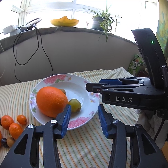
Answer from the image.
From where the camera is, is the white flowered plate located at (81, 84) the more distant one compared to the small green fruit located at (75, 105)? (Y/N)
Y.
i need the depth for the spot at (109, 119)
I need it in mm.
~80 millimetres.
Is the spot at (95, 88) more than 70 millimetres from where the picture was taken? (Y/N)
Y.
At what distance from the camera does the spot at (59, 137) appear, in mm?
~64 millimetres.
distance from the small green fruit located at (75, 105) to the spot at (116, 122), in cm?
~11.3 centimetres.
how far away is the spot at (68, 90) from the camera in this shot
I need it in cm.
~24.0 centimetres.
